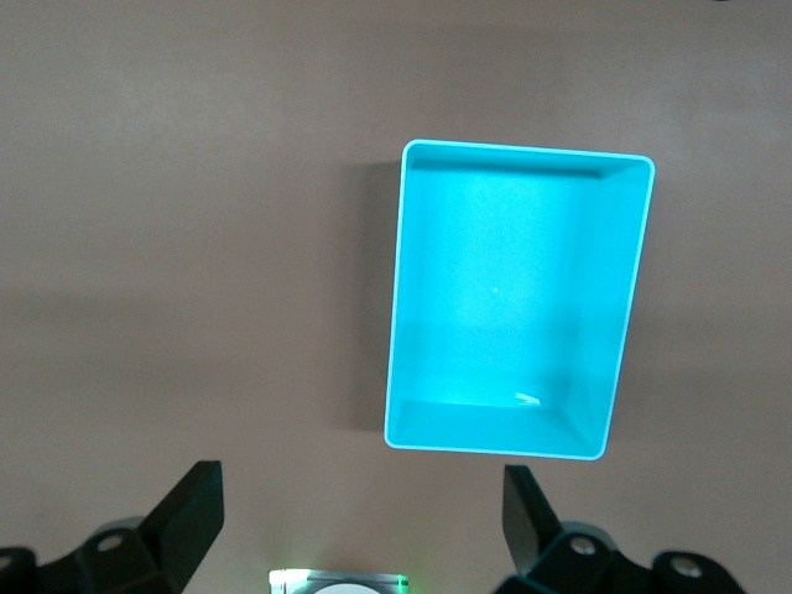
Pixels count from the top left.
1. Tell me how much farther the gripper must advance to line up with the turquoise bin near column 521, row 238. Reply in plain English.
Only counting the approach direction, the turquoise bin near column 521, row 238 is forward of the fingertip plane by 40.8 cm.
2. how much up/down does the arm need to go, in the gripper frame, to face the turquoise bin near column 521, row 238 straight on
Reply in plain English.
To line the gripper up with the turquoise bin near column 521, row 238 in its own frame, it must move 8.4 cm up.
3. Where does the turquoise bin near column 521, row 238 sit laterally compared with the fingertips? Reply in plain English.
In the left-right direction, the turquoise bin near column 521, row 238 is displaced from the claw by 15.8 cm right.
